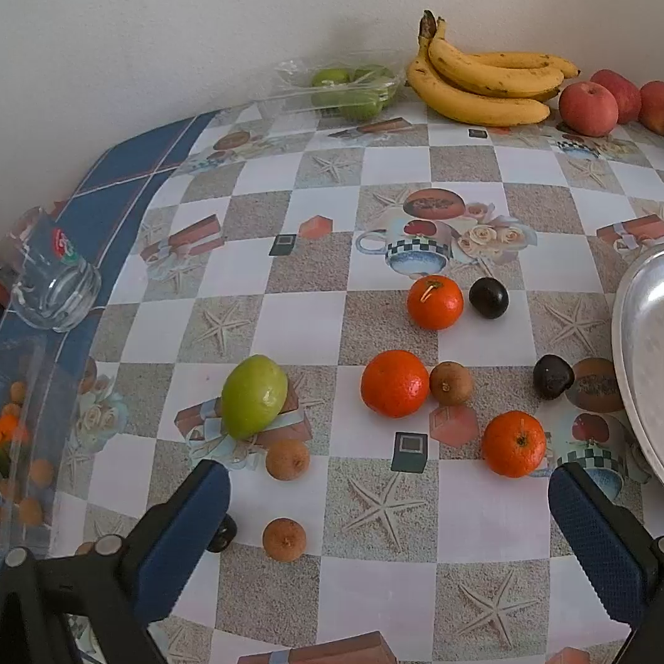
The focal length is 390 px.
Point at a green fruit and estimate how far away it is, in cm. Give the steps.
Position in the image: (254, 390)
Edges: (228, 375), (273, 420)
Span in the image = √((273 - 228)² + (420 - 375)²) = 64 px
True span ≈ 3.9 cm
Distance = focal length × true span / span in the image = 390 × 3.9 / 64 = 23.8 cm
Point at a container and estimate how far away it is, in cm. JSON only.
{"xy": [377, 74], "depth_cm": 38.7}
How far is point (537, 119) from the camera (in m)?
0.360
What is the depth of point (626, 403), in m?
0.192
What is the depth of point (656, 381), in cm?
22.7
